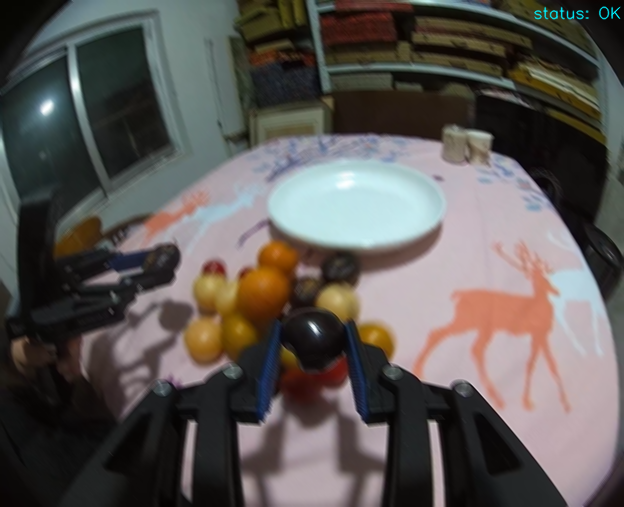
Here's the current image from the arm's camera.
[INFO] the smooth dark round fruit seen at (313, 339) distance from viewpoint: 4.1in
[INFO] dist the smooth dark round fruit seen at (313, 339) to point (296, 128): 63.6in
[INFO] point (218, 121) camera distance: 54.1in
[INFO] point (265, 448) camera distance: 5.4in
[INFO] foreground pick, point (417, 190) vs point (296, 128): point (417, 190)
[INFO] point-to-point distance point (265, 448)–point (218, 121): 70.9in
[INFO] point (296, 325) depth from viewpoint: 4.3in
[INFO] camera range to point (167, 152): 48.0in
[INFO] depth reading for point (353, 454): 5.0in
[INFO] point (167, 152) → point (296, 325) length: 64.7in
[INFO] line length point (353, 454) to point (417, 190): 14.4in
